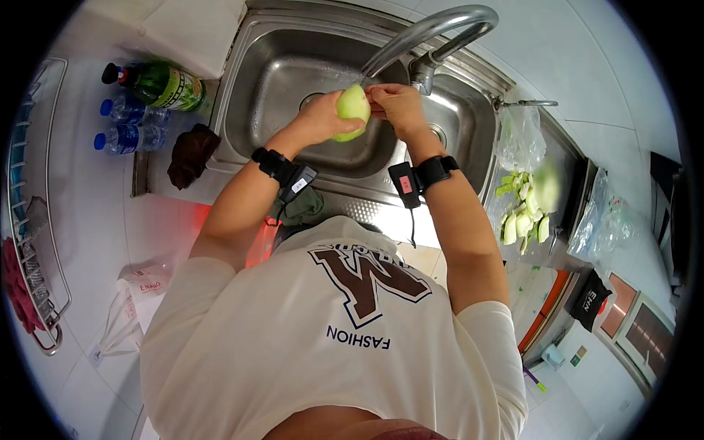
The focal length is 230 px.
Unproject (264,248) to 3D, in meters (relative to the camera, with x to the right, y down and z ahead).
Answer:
(-0.257, 0.065, 0.674)

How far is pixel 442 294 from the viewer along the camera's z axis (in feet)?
0.849

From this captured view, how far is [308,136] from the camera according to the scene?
0.313 meters

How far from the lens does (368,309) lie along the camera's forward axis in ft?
0.723

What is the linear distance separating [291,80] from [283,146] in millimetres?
415

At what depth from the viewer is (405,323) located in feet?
0.697

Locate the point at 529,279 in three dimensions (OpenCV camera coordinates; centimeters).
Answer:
(118.4, 33.3, 106.1)

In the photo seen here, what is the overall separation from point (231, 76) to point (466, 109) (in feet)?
2.170

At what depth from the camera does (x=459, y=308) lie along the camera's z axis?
0.244m

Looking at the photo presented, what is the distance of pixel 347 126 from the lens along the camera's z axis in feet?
1.096

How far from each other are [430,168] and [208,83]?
0.577 metres

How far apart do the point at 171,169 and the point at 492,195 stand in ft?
2.734

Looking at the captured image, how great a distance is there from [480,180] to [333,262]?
567 mm

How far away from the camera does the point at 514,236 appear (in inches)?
22.07

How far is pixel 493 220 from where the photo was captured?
1.872 feet

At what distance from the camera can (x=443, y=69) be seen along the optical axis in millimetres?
421

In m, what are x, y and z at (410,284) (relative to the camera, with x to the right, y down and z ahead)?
(0.080, 0.069, 0.264)
